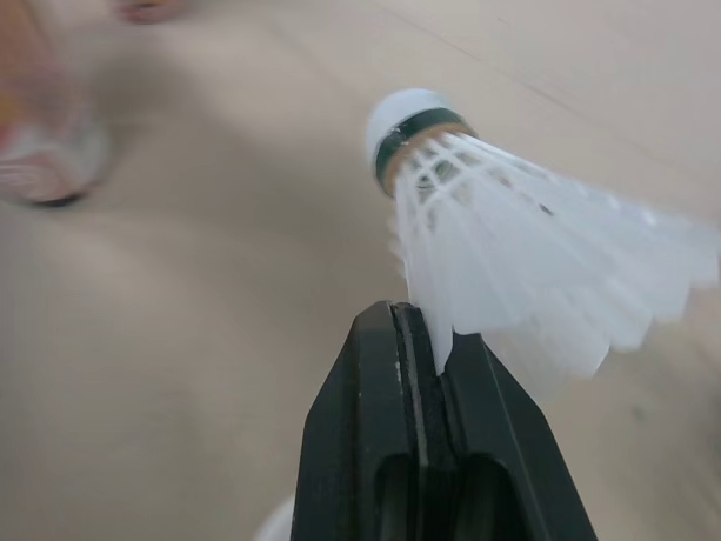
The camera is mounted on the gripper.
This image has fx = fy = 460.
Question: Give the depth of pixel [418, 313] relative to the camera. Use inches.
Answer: Roughly 3.0 in.

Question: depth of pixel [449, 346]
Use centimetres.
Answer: Pixel [449, 346] sits about 6.9 cm away.

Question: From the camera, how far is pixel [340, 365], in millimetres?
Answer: About 71 mm.

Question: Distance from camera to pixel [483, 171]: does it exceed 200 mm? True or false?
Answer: False

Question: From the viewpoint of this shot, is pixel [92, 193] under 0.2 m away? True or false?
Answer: False

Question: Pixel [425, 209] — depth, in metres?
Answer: About 0.097 m.

